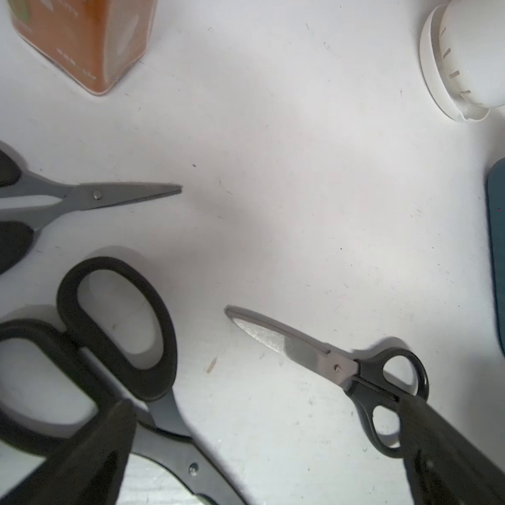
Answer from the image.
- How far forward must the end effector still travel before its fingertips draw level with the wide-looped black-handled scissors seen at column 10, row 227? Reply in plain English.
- The remaining forward travel before the fingers are even with the wide-looped black-handled scissors seen at column 10, row 227 is 4.5 centimeters.
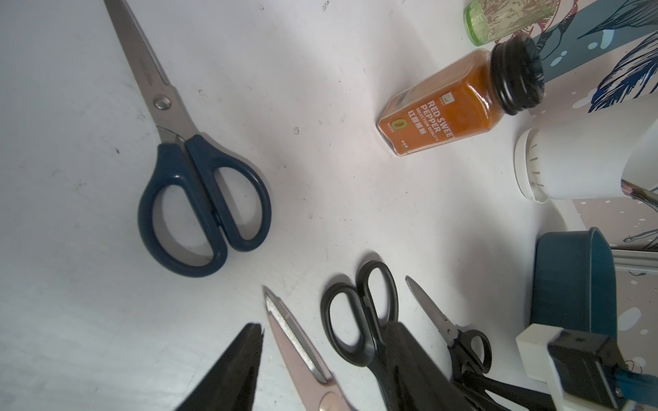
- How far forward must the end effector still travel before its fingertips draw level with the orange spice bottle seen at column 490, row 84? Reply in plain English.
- The remaining forward travel before the fingers are even with the orange spice bottle seen at column 490, row 84 is 9.6 centimeters.
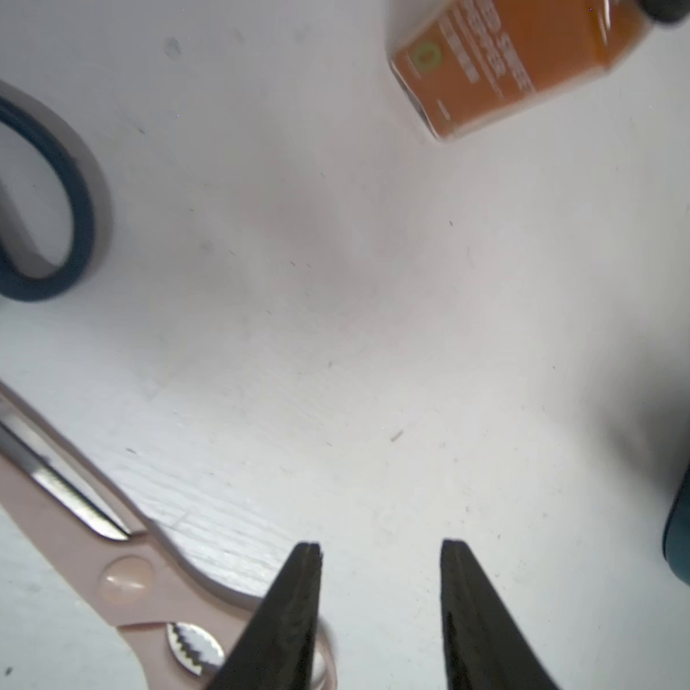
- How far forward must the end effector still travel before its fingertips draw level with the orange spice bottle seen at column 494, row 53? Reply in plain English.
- The remaining forward travel before the fingers are even with the orange spice bottle seen at column 494, row 53 is 9.0 centimeters.
